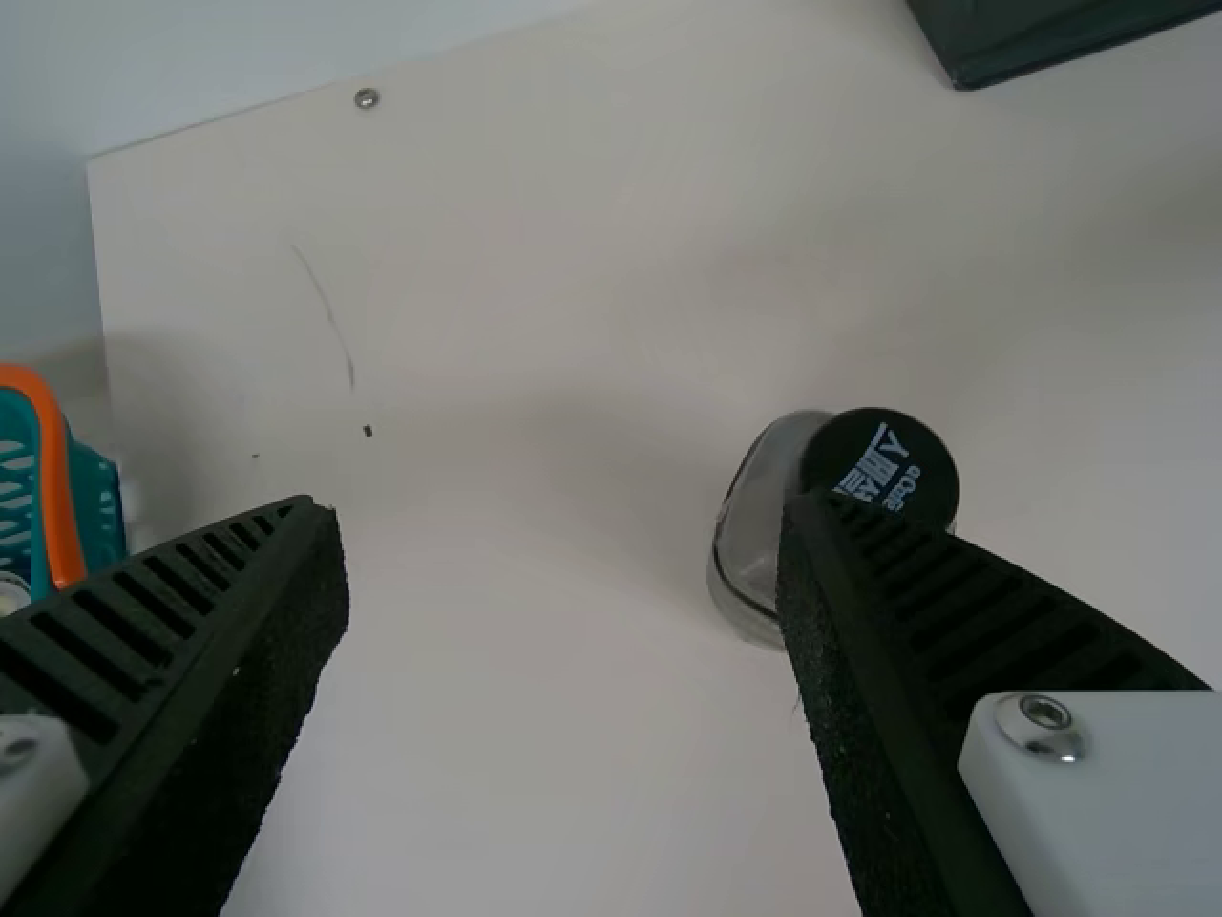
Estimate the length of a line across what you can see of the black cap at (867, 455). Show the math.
Physical size ≈ 3.4 cm
Opposite edges: (812, 440), (958, 480)
Size in pixels = sqrt((958 - 812)^2 + (480 - 440)^2) = 151 px
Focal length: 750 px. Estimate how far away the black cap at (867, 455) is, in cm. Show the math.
Distance = focal length * physical size / size in pixels = 750 * 3.4 / 151 = 16.9 cm
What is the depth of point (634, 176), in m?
0.404
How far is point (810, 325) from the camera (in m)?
0.371
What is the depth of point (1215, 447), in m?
0.339
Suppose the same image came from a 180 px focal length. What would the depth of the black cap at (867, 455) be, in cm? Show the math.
Distance = focal length * physical size / size in pixels = 180 * 3.4 / 151 = 4.1 cm
